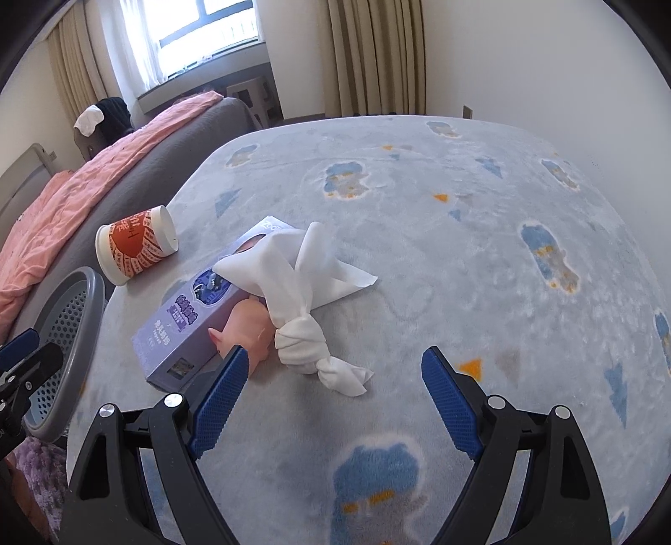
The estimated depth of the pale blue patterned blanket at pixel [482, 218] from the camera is 21.3 cm.
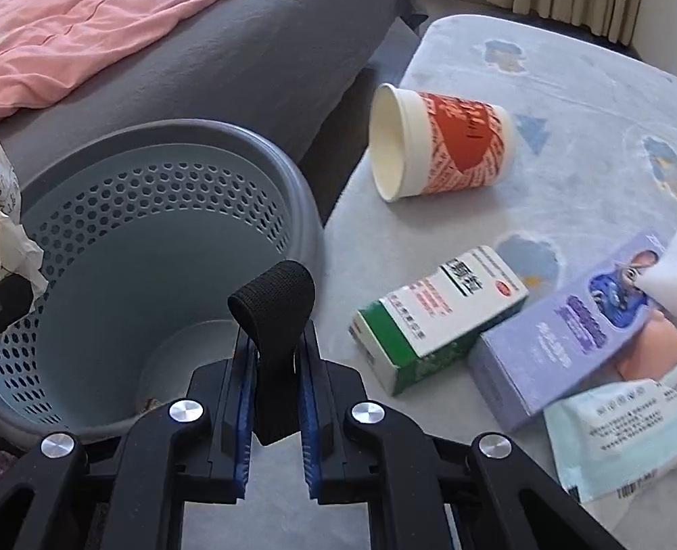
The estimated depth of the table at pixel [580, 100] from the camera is 33.8 cm.
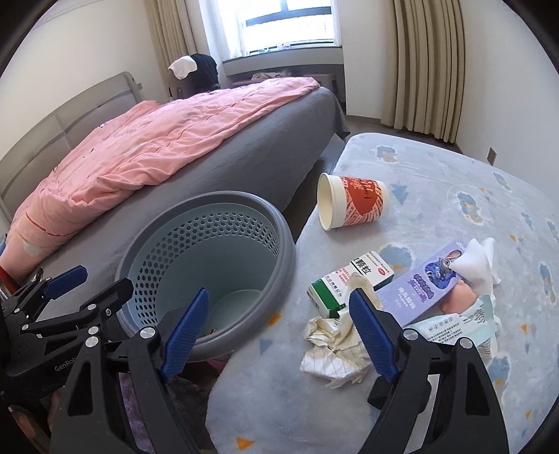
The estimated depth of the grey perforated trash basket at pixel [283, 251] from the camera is 23.6 cm.
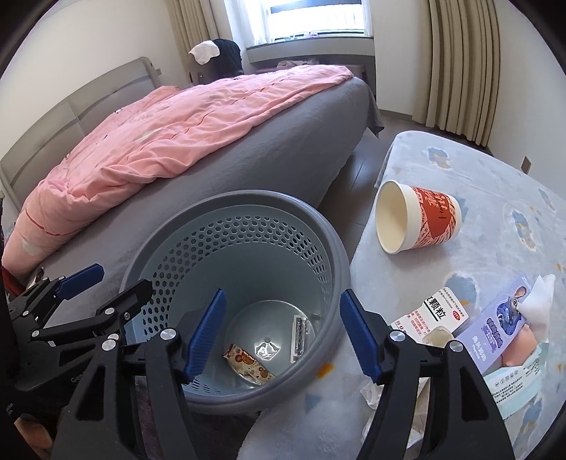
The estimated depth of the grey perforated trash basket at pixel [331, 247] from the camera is 20.0 cm.
